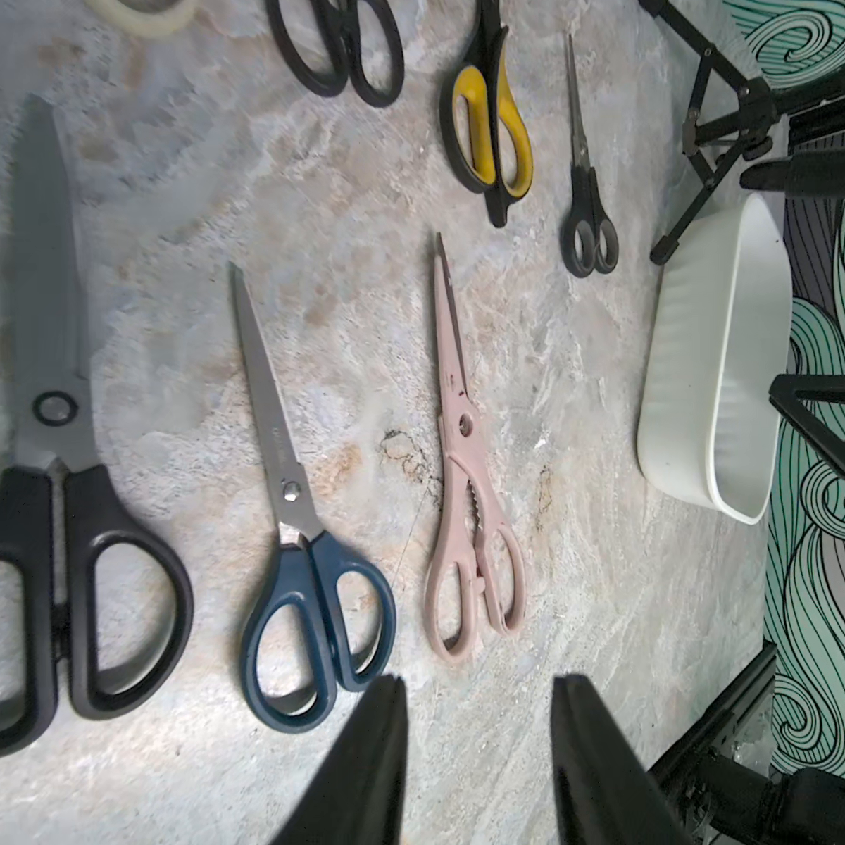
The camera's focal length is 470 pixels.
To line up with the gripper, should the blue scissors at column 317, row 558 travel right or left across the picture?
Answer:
Right.
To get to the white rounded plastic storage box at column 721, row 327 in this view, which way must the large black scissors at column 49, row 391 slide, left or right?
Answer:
Right.
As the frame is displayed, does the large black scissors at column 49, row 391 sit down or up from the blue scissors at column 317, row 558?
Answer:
Up.
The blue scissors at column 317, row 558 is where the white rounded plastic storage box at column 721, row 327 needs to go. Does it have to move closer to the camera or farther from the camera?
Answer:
Closer.
